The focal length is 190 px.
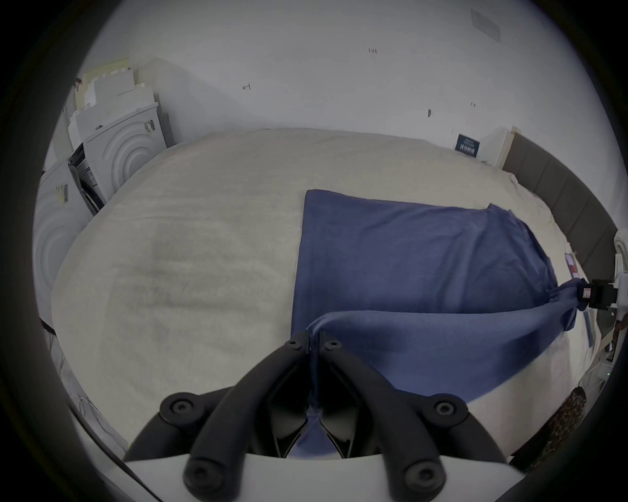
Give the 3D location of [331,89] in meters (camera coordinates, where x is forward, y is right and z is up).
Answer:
(0.688, 0.084, 0.809)

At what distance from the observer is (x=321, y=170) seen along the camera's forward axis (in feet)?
1.365

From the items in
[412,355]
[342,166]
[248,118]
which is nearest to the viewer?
[412,355]

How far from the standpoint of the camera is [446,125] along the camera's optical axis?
698 millimetres

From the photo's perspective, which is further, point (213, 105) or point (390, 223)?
point (213, 105)

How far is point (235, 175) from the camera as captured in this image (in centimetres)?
40.9

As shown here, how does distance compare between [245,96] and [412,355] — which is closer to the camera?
[412,355]

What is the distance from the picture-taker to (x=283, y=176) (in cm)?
39.3

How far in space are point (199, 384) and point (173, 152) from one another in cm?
98.0

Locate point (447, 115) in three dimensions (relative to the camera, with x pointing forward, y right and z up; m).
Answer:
(0.653, 0.729, 0.744)

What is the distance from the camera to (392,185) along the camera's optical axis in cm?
37.7

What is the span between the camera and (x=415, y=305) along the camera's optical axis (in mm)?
198

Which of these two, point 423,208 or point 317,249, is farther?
point 423,208

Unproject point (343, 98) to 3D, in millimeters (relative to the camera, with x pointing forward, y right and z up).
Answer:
(718, 144, 772)

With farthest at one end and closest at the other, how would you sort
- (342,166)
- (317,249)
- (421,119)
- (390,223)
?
1. (421,119)
2. (342,166)
3. (390,223)
4. (317,249)

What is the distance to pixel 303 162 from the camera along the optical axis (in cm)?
44.9

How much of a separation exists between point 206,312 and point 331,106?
1017mm

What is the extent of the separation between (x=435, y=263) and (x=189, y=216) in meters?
0.437

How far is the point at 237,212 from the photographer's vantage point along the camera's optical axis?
308mm

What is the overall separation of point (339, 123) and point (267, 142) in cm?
46.5

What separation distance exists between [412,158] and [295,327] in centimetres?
63.0

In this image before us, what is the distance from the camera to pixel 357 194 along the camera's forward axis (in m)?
0.344

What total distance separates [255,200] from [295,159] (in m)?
0.208
